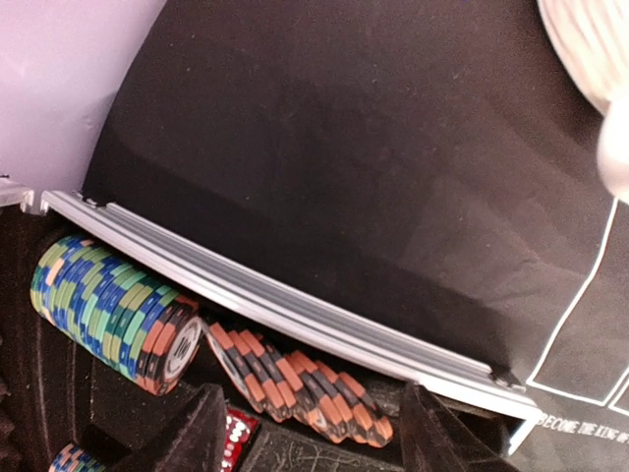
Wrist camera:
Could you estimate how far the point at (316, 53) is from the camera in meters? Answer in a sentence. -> Its depth is about 0.112 m.
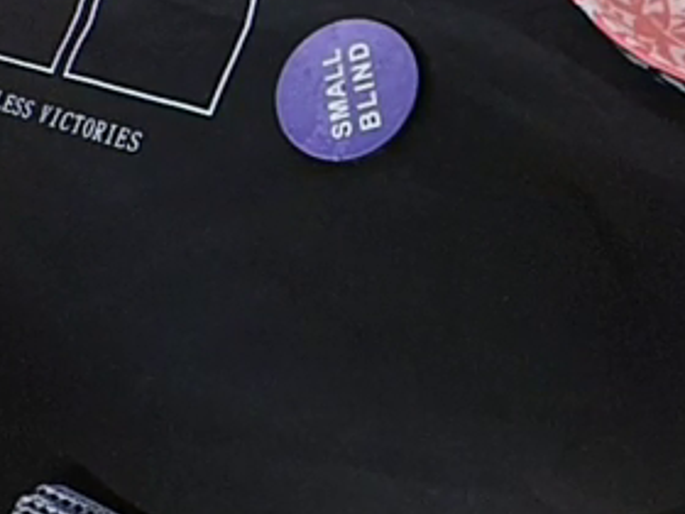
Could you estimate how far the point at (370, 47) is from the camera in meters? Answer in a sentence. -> Its depth is about 0.255 m.
